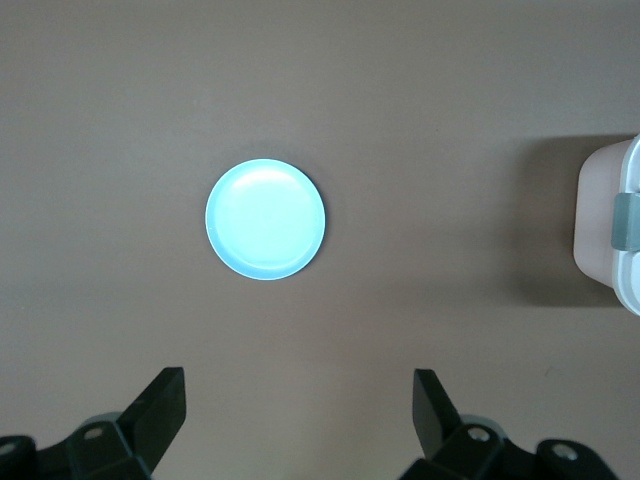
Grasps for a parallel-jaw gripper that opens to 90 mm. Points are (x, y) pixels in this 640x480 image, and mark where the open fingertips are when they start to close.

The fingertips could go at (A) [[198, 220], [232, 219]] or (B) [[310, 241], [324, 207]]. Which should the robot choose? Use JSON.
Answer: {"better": "A", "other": "too_narrow"}

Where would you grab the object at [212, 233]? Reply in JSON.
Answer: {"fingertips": [[292, 235], [335, 245]]}

